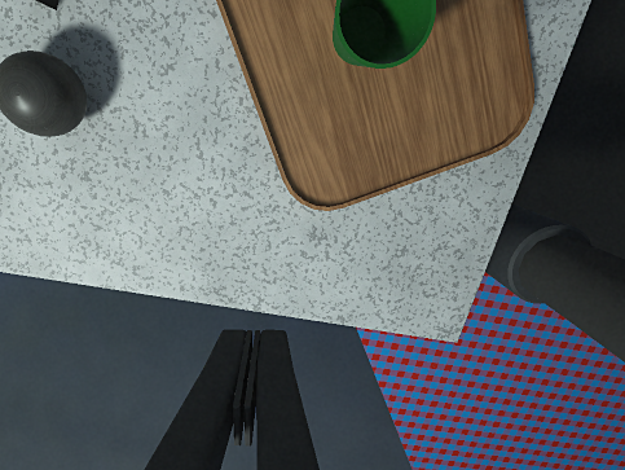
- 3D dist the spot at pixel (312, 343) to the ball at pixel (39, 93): 62.6 cm
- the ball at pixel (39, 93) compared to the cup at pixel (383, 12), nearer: the ball
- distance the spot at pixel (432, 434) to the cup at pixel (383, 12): 146.5 cm
